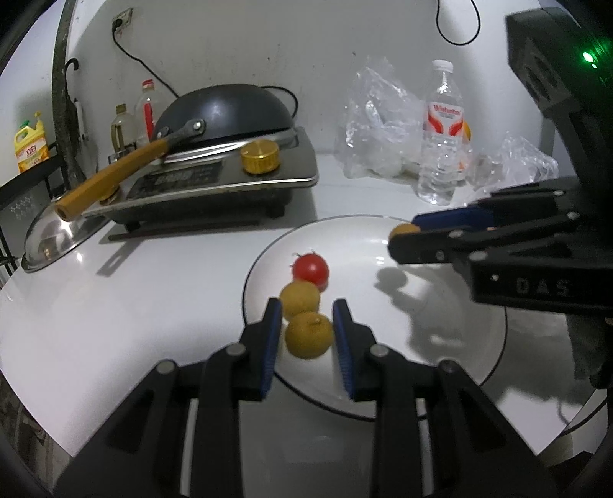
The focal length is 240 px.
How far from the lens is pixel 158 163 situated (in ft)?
0.869

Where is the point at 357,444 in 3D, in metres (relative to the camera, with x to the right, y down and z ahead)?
(0.026, 0.098, 0.084)

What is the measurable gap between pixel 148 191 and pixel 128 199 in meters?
0.031

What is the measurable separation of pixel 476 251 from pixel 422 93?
67.6cm

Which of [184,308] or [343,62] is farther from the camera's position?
[343,62]

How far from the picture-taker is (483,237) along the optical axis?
0.243 feet

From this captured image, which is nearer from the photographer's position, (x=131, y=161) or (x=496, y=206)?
(x=496, y=206)

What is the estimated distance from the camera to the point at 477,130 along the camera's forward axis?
1.778 feet

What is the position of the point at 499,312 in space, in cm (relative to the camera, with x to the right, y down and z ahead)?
(12.6, 4.2, 10.9)

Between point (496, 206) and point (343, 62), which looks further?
point (343, 62)

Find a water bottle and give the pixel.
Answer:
(442, 134)

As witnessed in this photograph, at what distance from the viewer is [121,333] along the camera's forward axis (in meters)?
0.138

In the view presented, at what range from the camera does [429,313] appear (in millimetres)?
146

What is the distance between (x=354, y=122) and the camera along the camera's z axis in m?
0.365

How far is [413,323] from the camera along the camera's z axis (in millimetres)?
141

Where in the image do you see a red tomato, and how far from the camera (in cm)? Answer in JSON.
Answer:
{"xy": [310, 270], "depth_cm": 15.7}

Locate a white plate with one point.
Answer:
(383, 245)

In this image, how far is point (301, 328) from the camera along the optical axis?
0.112 m

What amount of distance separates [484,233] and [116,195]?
355mm

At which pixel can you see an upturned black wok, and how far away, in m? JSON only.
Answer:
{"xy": [226, 111], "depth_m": 0.310}

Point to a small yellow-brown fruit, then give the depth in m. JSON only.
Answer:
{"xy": [300, 298], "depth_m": 0.136}

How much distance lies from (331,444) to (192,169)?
28.1 centimetres

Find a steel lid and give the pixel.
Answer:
(57, 238)
